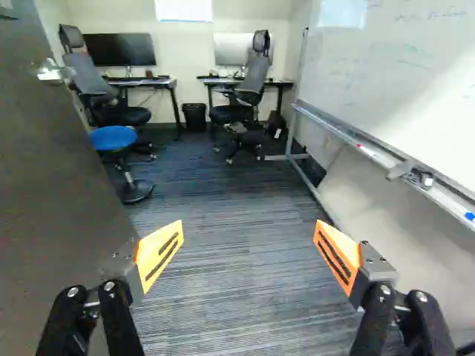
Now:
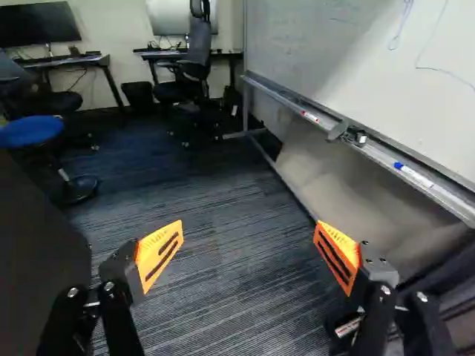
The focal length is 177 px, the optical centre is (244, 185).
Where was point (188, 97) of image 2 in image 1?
[239, 120]
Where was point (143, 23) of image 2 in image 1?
[208, 54]
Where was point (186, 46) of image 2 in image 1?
[242, 75]
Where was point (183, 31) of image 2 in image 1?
[241, 62]
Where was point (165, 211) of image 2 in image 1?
[205, 222]
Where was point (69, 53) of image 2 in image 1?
[145, 75]
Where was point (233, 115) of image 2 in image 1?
[276, 138]
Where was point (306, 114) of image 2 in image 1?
[361, 148]
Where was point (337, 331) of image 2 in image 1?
out of view
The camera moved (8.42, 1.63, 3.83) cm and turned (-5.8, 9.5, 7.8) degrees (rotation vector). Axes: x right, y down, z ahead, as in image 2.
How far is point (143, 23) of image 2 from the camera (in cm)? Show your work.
Match in image 1: (208, 54)
Lens distortion: too large to triangulate
Estimated depth: about 213.0 cm
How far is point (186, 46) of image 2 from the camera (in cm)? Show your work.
Match in image 1: (242, 75)
Lens distortion: small
With the camera's turn undone = (242, 75) rotated by (5.8, -9.5, -7.8) degrees = (193, 49)
Disparity in x = 193 - 186 = 7 px, too small to triangulate
Estimated depth: about 241.2 cm
